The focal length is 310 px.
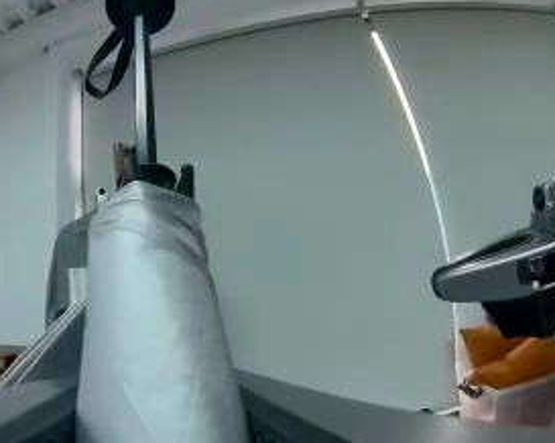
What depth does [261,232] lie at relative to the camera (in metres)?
1.406

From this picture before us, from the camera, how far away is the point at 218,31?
1560mm

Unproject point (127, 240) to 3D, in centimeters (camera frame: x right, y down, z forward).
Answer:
(-4.0, 0.5, 7.5)

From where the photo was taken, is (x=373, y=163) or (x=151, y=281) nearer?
(x=151, y=281)

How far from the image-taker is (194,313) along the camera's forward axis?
69 millimetres

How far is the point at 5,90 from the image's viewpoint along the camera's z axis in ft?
4.166

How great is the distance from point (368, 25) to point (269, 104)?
2.628 feet

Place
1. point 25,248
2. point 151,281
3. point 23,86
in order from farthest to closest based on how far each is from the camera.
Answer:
point 23,86 → point 25,248 → point 151,281

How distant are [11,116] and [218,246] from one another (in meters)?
1.418

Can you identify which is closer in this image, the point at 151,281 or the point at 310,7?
the point at 151,281

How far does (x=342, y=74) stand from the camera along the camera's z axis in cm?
159.3

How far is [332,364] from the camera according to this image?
4.397 feet

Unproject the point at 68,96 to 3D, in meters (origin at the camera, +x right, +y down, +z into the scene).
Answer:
(-1.128, -0.738, 1.370)

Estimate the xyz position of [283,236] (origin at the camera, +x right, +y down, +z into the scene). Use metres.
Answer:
(0.028, 0.068, 1.411)

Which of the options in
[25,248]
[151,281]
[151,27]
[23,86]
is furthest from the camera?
[23,86]

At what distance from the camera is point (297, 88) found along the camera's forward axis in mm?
1562

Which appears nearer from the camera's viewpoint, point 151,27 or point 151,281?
point 151,281

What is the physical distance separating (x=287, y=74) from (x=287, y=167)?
0.527 metres

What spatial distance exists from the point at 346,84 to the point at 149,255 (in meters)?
1.714

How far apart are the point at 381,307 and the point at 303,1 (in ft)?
5.289

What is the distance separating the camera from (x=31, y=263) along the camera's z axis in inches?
43.24

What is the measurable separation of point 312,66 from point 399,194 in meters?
0.779

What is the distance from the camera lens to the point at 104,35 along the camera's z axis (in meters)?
1.392
